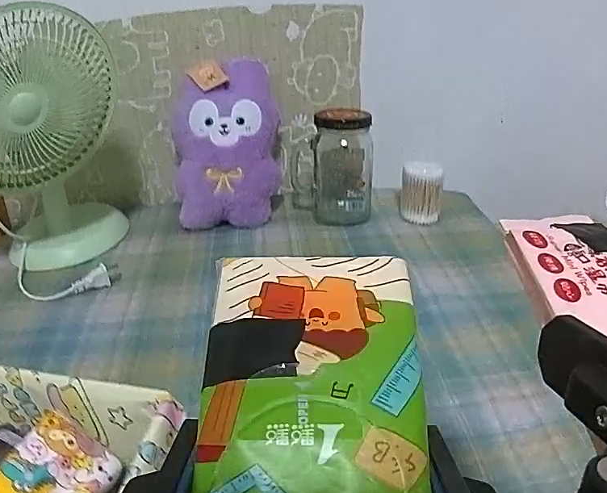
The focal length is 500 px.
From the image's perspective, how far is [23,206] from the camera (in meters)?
0.69

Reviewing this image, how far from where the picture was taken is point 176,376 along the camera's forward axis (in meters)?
0.39

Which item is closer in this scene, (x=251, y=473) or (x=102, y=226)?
(x=251, y=473)

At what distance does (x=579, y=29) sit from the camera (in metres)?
0.65

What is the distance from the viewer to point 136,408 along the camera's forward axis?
0.782 feet

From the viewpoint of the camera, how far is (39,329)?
44.7cm

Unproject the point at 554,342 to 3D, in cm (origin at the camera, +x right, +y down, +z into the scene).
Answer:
(6.2, 2.2, 11.0)

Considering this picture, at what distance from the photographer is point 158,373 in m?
0.39

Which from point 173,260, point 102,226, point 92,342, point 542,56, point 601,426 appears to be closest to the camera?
point 601,426

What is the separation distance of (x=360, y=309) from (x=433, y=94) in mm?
638

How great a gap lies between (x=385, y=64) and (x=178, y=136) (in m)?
0.30

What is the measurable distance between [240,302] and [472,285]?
0.42 meters

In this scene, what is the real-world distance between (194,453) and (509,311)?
1.396 ft

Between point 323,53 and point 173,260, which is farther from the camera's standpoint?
point 323,53

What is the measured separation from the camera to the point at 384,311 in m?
0.12

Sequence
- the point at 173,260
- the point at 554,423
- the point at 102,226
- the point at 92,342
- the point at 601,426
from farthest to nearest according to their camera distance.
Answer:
the point at 102,226 → the point at 173,260 → the point at 92,342 → the point at 554,423 → the point at 601,426

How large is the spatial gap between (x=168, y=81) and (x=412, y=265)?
15.96 inches

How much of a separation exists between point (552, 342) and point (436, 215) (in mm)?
546

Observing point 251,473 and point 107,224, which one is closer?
point 251,473

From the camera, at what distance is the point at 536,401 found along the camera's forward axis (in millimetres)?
348

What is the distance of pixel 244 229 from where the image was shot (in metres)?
0.63

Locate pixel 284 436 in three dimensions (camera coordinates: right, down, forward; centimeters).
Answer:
(-0.4, 3.9, 9.7)

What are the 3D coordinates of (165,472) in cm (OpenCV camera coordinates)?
(-2.8, 4.5, 9.1)
